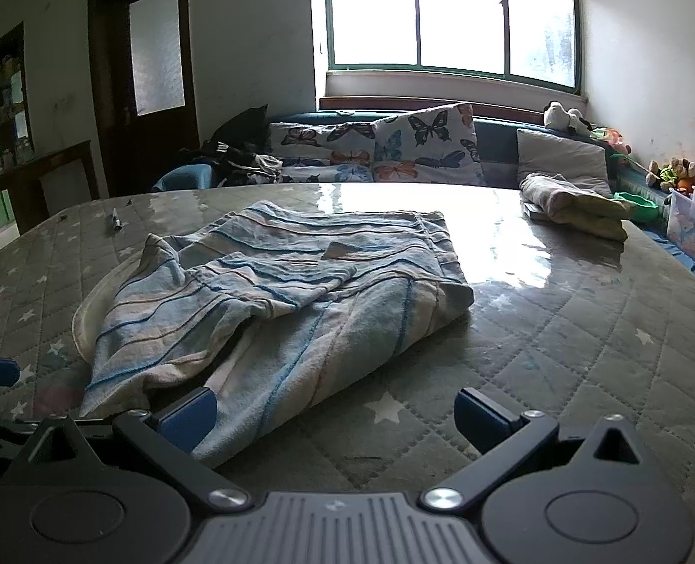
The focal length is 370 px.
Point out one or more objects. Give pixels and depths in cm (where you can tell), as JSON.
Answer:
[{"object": "window", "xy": [449, 14]}, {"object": "butterfly cushion", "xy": [427, 145], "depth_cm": 184.2}]

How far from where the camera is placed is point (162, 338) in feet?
0.77

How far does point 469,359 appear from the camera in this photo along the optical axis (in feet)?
0.78

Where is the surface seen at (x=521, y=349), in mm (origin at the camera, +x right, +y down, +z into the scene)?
(128, 48, 246)

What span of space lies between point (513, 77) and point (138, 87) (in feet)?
9.62

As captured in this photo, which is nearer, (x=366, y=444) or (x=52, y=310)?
(x=366, y=444)

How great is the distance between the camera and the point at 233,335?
237 millimetres

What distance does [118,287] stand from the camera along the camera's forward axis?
34.3cm

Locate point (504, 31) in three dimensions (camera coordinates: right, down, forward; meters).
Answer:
(1.243, -1.988, 2.215)

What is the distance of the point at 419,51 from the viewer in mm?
2409

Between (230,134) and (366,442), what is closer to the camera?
(366,442)

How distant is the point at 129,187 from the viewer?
247.1 centimetres

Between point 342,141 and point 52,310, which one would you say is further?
point 342,141

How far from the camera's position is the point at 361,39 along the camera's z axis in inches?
94.99

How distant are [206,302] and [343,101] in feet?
7.57

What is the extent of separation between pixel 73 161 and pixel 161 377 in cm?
303.8

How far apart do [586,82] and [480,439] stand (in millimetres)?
3303

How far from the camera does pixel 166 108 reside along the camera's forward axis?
92.34 inches
